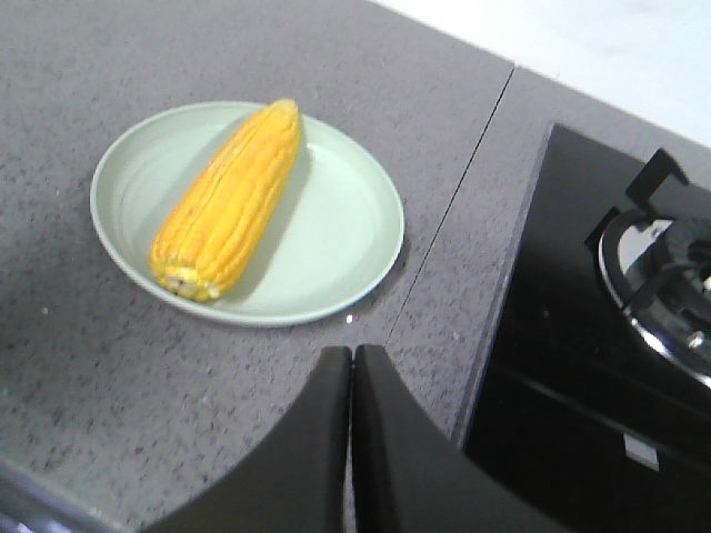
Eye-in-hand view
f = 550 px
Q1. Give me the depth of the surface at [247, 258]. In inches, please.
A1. Roughly 12.5 in.

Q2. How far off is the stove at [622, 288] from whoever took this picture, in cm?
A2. Depth: 39.6 cm.

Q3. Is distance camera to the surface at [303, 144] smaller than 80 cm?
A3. yes

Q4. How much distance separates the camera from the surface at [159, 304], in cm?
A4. Somewhere near 30.1 cm.

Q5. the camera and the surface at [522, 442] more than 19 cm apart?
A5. yes

